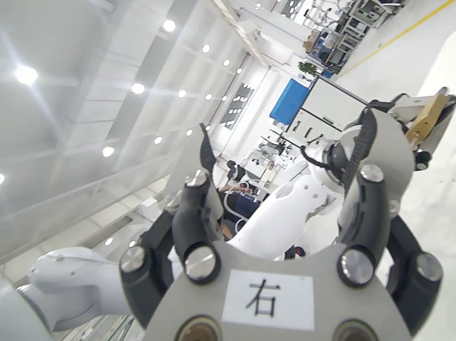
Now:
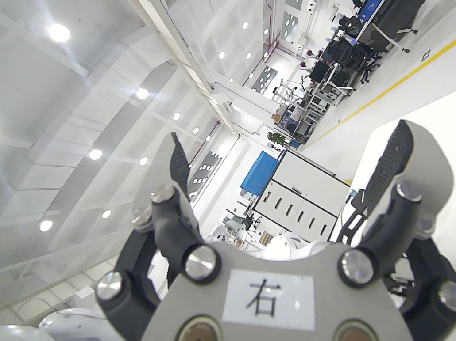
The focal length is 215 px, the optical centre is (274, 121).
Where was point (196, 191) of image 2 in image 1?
[233, 120]
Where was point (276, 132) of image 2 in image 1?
[307, 62]
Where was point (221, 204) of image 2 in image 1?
[255, 133]
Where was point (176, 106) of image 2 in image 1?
[204, 38]
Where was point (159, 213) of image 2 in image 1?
on the gripper
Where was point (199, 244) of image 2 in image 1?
on the gripper
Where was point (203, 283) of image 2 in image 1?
on the gripper
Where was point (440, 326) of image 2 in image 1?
on the gripper
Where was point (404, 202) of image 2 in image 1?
on the gripper
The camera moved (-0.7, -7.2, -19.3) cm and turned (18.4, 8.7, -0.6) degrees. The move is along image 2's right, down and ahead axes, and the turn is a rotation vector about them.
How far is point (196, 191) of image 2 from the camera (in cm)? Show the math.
Same point in image 1: (233, 120)
Lens distortion: small
Corrected for the turn = (233, 120) rotated by (-18.4, -8.7, 0.6) degrees = (194, 192)
Disparity in x = 194 - 196 = -2 px, too small to triangulate
Depth ≈ 594.9 cm
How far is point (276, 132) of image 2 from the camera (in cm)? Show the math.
Same point in image 1: (307, 62)
Lens distortion: small
Corrected for the turn = (307, 62) rotated by (-18.4, -8.7, 0.6) degrees = (274, 133)
Disparity in x = 274 - 276 = -2 px, too small to triangulate
Depth ≈ 586.6 cm
